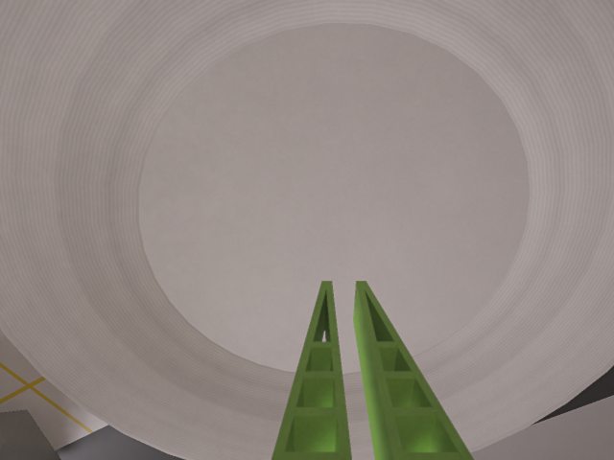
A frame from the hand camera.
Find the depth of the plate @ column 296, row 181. Approx. 14.1 cm.
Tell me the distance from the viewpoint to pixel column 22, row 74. Approx. 11.2 cm.
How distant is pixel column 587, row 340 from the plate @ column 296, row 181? Approx. 13.3 cm.
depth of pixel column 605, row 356 Approx. 16.3 cm.
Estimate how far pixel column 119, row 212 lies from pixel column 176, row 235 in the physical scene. Approx. 2.1 cm.
